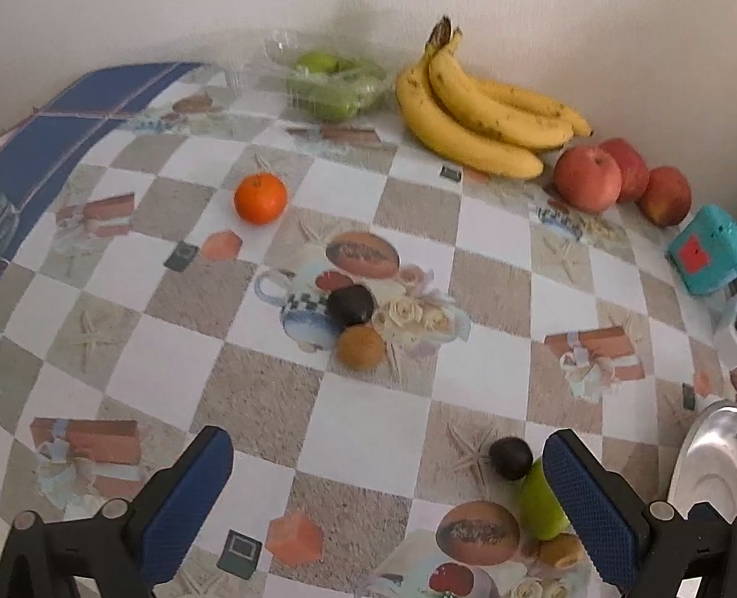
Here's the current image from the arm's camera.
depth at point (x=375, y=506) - 18.1 centimeters
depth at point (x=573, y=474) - 8.1 centimeters
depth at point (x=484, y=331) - 24.9 centimeters
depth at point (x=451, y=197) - 31.2 centimeters
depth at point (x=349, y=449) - 19.7 centimeters
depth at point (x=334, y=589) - 15.2 centimeters
